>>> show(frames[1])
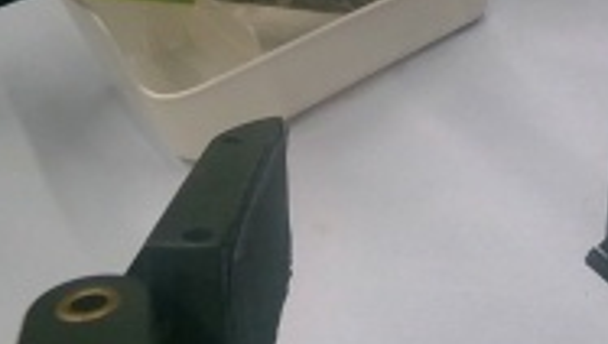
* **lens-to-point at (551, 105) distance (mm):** 357
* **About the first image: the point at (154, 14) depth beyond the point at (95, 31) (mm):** 92
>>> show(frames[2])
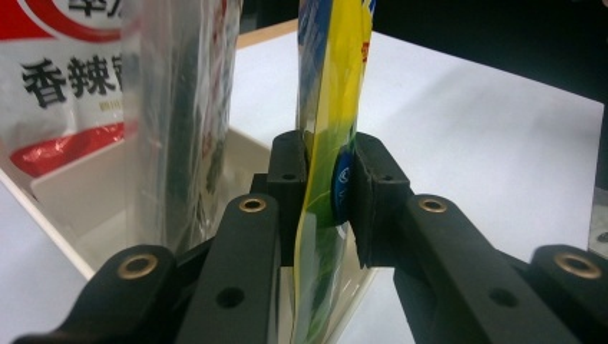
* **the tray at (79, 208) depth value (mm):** 211
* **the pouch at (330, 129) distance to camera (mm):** 80
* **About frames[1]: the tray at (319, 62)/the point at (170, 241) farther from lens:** tray at (319, 62)
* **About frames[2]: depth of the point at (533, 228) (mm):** 272
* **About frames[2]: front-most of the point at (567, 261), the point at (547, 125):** point at (567, 261)
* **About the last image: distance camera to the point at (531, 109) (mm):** 446
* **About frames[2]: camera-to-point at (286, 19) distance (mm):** 1475
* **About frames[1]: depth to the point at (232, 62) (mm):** 402
